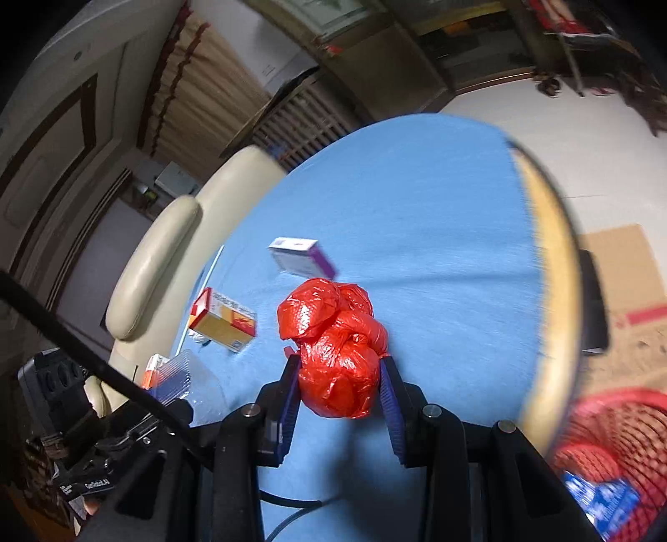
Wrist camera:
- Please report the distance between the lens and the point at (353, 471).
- Around 0.144 metres
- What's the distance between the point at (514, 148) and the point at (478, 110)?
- Around 1.824 metres
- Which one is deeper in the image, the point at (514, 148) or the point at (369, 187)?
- The point at (369, 187)
